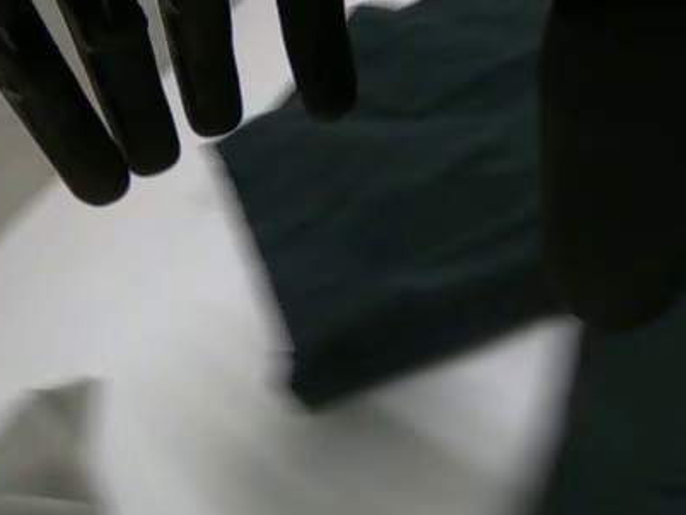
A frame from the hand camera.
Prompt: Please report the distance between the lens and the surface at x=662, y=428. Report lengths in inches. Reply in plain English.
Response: The surface at x=662, y=428 sits 8.5 in from the camera.

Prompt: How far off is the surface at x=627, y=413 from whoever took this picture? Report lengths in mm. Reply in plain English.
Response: The camera sees the surface at x=627, y=413 at a depth of 222 mm.

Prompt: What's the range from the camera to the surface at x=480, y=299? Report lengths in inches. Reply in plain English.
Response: In camera coordinates, the surface at x=480, y=299 has a depth of 10.6 in.

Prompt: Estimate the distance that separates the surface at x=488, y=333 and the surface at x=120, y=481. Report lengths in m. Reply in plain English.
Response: As the crow flies, the surface at x=488, y=333 to the surface at x=120, y=481 is 0.179 m.

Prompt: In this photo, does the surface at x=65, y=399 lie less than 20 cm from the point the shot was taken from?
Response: No

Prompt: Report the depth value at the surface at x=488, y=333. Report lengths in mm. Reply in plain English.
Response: Seen from the camera, the surface at x=488, y=333 lies at a depth of 270 mm.

